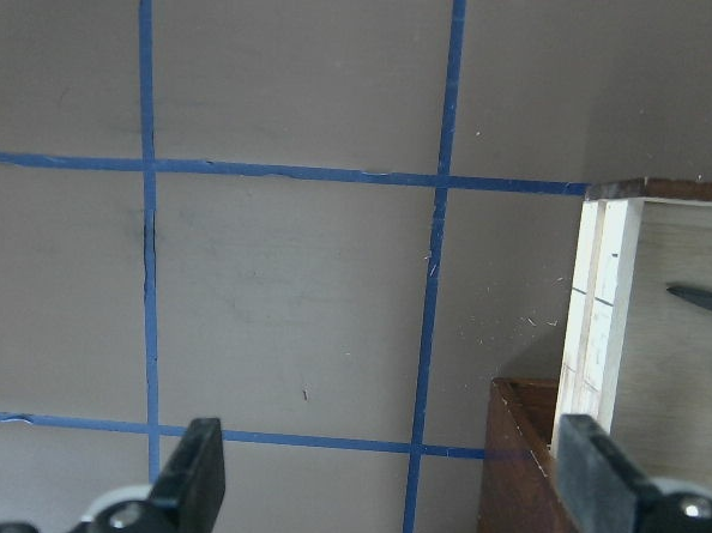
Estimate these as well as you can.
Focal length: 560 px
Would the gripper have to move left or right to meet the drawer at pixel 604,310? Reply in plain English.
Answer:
In the photo, the drawer at pixel 604,310 is found to the right of the gripper.
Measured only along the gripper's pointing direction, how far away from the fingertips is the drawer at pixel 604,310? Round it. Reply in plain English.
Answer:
Depth-wise, along the approach, the drawer at pixel 604,310 lies in front of the fingers by 6 in.
